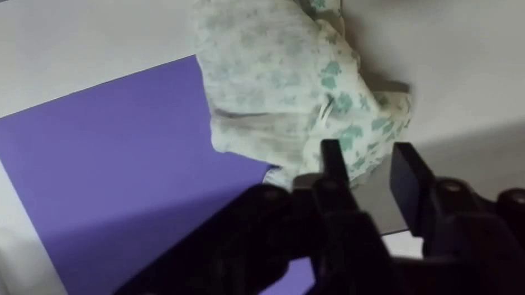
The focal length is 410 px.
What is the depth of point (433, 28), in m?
0.386
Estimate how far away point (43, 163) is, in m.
0.398
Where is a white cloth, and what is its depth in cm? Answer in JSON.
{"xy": [270, 53], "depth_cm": 36.7}
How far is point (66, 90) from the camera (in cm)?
38.4
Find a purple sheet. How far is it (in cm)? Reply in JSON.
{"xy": [114, 160], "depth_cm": 40.0}
